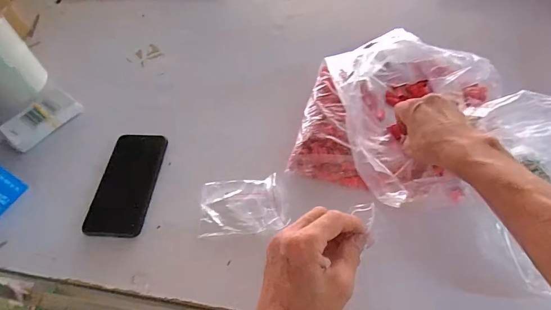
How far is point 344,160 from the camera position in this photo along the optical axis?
469mm

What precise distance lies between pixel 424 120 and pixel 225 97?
46.9cm

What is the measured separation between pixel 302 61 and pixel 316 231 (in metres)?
0.59

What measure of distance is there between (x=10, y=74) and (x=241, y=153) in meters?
0.44

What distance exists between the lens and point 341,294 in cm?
28.9

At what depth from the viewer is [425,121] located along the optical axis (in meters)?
0.40

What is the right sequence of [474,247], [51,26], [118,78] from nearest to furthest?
[474,247] < [118,78] < [51,26]

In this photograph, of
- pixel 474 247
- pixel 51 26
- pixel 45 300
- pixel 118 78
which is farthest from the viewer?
pixel 45 300

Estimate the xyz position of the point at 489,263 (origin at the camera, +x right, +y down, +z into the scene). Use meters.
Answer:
(0.241, 0.121, 0.390)

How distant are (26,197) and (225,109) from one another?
0.39m

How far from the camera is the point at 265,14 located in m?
0.79

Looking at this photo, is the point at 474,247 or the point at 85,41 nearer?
the point at 474,247

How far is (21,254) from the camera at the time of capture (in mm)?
490

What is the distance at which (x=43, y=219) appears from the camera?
531mm

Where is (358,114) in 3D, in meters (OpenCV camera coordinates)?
(0.104, -0.050, 0.436)

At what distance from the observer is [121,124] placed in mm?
625

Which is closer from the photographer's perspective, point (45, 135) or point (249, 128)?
point (45, 135)

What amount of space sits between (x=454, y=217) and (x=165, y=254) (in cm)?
35.7

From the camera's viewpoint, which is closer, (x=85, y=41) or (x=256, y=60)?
(x=85, y=41)

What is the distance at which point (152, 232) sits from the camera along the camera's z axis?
450mm

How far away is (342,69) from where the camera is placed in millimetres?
508

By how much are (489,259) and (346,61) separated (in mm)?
318

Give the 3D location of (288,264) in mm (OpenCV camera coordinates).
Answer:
(10, 90, 286)
